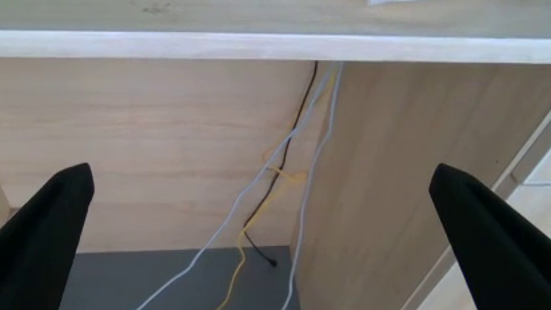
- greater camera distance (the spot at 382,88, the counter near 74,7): The spot at 382,88.
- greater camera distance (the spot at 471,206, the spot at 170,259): The spot at 170,259.
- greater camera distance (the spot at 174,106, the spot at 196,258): The spot at 196,258.
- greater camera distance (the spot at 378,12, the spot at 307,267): The spot at 307,267.
